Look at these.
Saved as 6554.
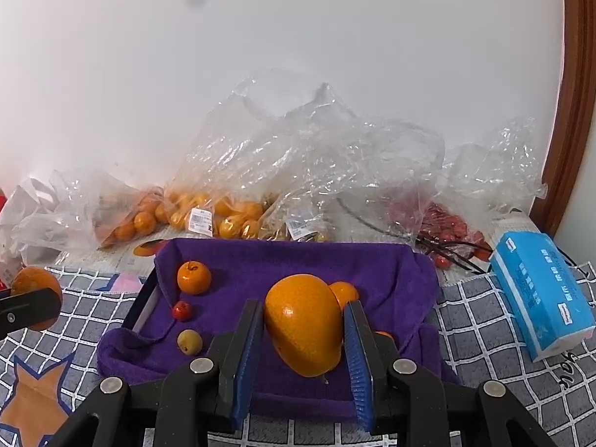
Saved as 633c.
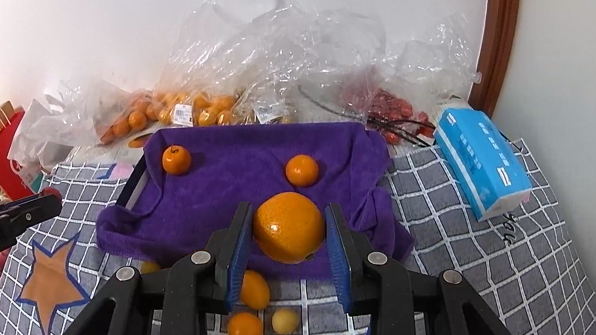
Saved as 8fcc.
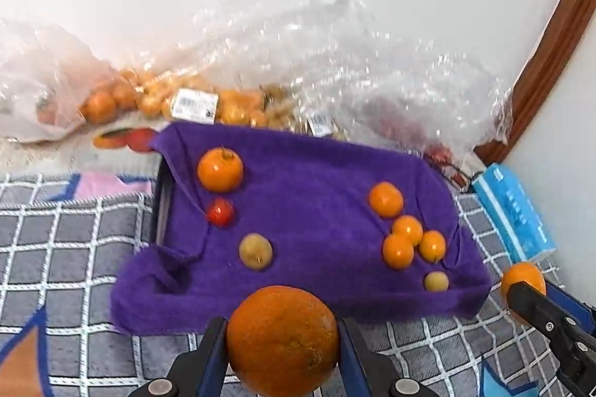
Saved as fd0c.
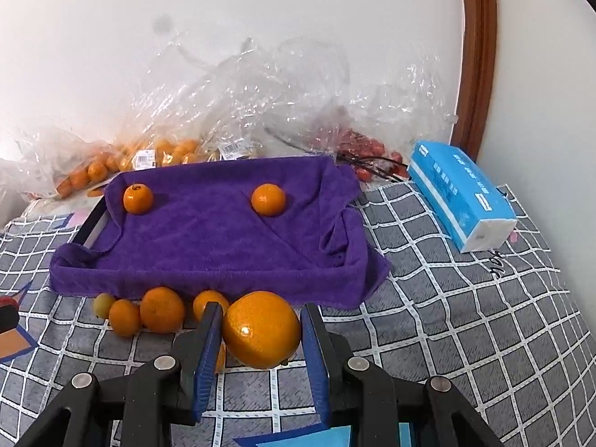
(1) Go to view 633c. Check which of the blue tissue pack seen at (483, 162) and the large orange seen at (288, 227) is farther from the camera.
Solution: The blue tissue pack
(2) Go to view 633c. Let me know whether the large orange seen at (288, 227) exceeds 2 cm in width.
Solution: Yes
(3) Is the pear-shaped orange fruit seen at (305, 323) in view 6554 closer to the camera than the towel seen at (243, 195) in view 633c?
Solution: Yes
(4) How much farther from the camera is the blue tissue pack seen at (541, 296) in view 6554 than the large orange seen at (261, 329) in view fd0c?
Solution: 13.8 cm
